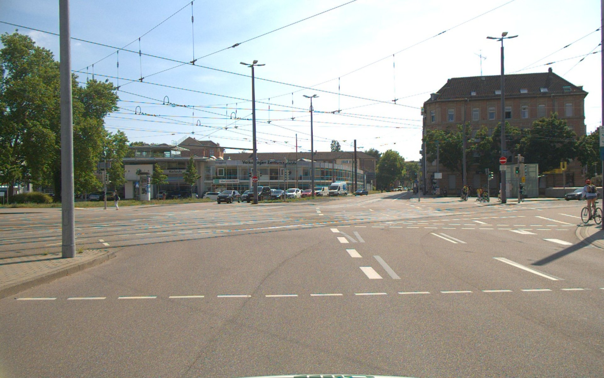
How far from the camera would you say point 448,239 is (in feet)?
52.1

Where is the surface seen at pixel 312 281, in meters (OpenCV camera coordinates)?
(0.10, 1.60, 8.98)

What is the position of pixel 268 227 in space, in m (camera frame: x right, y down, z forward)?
(-1.50, 1.57, 19.92)

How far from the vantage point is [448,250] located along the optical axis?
13366mm

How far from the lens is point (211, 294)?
763 centimetres

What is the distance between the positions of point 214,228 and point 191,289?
1252cm

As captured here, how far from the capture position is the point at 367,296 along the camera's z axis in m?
7.53

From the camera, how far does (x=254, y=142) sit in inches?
2053

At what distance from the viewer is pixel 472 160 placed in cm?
7927

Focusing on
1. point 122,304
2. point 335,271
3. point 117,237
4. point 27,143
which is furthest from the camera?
point 27,143

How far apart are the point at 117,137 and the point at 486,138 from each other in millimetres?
54815

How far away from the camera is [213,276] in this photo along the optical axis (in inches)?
364

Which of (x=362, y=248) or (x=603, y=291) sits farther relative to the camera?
(x=362, y=248)

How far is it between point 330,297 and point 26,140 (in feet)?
206

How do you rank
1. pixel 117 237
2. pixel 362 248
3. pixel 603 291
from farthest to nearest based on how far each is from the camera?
pixel 117 237, pixel 362 248, pixel 603 291

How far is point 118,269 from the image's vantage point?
993cm

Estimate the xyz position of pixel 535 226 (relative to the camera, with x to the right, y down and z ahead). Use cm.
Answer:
(933, 157, 2071)

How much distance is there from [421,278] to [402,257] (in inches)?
108

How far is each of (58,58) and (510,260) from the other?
34.8 feet

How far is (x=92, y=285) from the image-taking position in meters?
8.22

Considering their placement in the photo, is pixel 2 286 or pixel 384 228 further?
pixel 384 228

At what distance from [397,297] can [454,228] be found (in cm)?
1318

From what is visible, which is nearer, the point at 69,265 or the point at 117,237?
the point at 69,265
